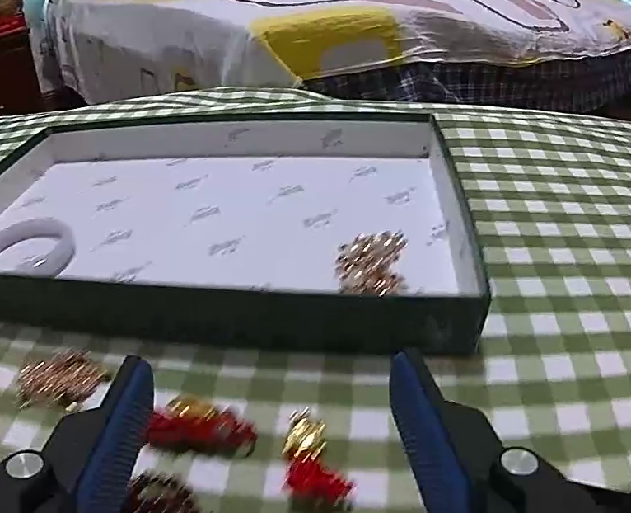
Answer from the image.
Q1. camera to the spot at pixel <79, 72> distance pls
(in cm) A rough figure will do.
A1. In camera coordinates, the spot at pixel <79, 72> has a depth of 149 cm.

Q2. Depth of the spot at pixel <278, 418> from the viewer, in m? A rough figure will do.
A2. Relative to the camera, the spot at pixel <278, 418> sits at a depth of 0.19 m.

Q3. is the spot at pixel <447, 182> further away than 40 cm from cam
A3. no

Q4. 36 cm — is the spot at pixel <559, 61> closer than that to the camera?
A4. no

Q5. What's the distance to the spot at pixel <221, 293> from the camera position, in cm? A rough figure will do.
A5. The distance from the camera to the spot at pixel <221, 293> is 20 cm.

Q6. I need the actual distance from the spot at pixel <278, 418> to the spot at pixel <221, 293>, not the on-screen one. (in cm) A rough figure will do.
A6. The spot at pixel <278, 418> and the spot at pixel <221, 293> are 6 cm apart.

